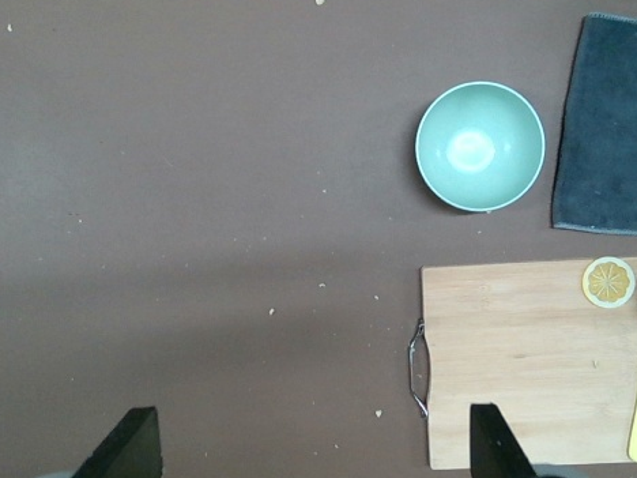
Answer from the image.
Prompt: Estimate the camera's range to point (400, 12). Use metres.
Response: 0.572

Prompt: For this image, determine the depth of point (272, 334). Use metres.
Response: 0.618

Prompt: Give the pixel coordinates of the dark cloth.
Response: (624, 124)

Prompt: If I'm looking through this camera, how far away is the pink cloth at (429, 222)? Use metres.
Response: Not in this picture

Prompt: Tell me the distance from the camera to the green bowl. Use metres.
Response: 0.570

Prompt: Where in the image can you see the cutting board?
Response: (553, 357)

